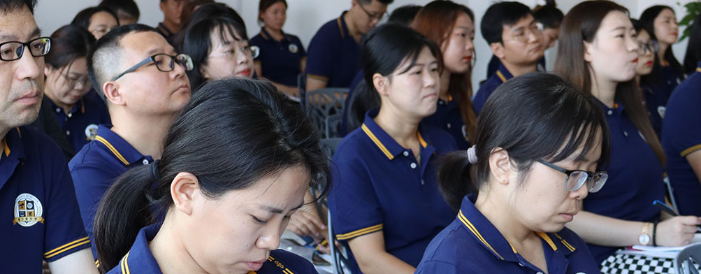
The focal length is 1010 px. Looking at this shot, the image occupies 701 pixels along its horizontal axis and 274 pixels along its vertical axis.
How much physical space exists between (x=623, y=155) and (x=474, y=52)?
49.9 inches

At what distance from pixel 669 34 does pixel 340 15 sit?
247 centimetres

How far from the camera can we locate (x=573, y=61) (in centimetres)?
330

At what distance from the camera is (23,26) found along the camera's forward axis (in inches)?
67.4

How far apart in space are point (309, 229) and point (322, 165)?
159 cm

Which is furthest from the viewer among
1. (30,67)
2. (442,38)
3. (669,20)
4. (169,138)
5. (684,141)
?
(669,20)

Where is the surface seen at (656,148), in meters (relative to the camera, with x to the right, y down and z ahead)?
(0.97, 0.04, 3.20)

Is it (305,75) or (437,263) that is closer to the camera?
(437,263)

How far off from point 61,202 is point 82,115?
1.97 meters

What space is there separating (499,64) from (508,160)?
3.01 m

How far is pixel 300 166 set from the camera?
1.38 m

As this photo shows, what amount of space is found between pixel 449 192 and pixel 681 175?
171 cm

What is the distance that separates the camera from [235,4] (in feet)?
24.8

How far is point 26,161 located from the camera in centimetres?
184

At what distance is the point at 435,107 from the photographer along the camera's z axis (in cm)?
291

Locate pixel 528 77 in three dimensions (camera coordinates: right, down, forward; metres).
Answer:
(0.32, -0.11, 1.83)

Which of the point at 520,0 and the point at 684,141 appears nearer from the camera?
the point at 684,141

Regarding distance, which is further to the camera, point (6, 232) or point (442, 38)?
point (442, 38)

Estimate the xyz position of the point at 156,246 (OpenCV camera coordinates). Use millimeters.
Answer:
(-271, 153, 1399)

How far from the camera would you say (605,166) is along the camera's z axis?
1.83 metres

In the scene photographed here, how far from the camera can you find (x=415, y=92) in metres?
2.86

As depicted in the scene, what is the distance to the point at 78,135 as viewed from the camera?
3.75 m

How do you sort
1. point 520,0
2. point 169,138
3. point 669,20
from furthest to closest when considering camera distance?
point 520,0 → point 669,20 → point 169,138
